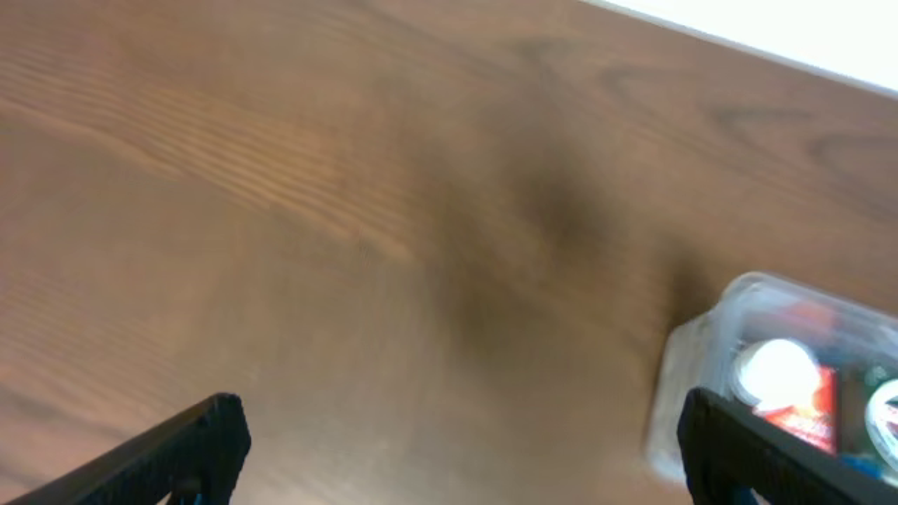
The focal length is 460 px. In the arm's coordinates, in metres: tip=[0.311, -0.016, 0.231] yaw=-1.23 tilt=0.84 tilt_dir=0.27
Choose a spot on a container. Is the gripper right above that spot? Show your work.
Container: pixel (790, 349)
Where the gripper would land: (422, 429)
Gap right in the image ≈ 0.188 m
Gap up in the image ≈ 0.038 m
Image right, in the arm's axes = (cos(yaw), sin(yaw)) = (cos(-1.23), sin(-1.23)) = (0.334, -0.942)
Image up, in the arm's axes = (-sin(yaw), cos(yaw)) = (0.942, 0.334)
Move = gap right · image right + gap up · image up = 0.188 · (0.334, -0.942) + 0.038 · (0.942, 0.334) = (0.099, -0.164) m
New position = tip + move = (0.311, -0.016) + (0.099, -0.164) = (0.410, -0.180) m
Length of the move = √(0.099² + (-0.164)²) = 0.192 m
Lined up (within 0.02 m)? 0.192 ≥ 0.02, so no
